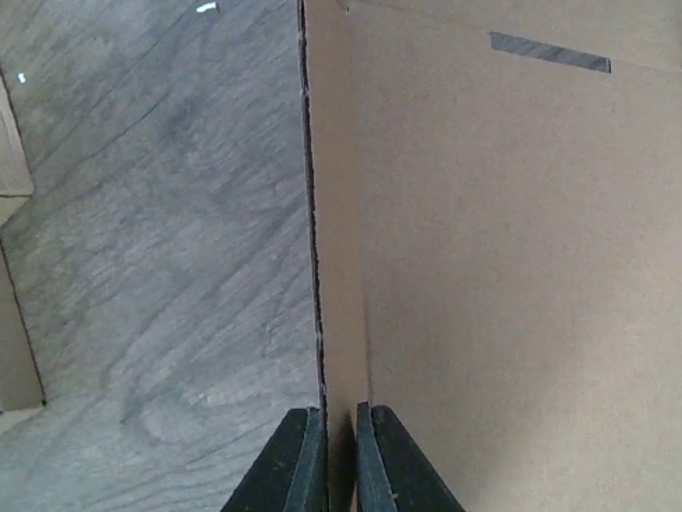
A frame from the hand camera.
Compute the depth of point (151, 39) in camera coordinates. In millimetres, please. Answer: 318 millimetres
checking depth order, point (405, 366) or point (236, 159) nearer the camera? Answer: point (405, 366)
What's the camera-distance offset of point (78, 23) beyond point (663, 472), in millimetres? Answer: 162 millimetres
